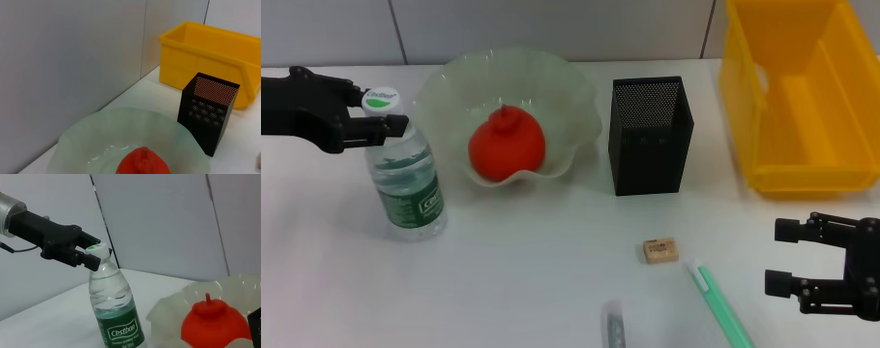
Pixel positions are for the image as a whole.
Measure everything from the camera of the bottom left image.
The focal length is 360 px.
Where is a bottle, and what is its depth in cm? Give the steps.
Pixel: (119, 316)
Edges: (94, 311), (134, 299)
Apparent span = sqrt((134 - 94)^2 + (311 - 299)^2) = 42 px
Actual span: about 6.1 cm
Depth = focal length * actual span / apparent span = 360 * 6.1 / 42 = 52.3 cm
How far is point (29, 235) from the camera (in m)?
0.49
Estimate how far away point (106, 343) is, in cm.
52.3
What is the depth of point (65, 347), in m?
0.66
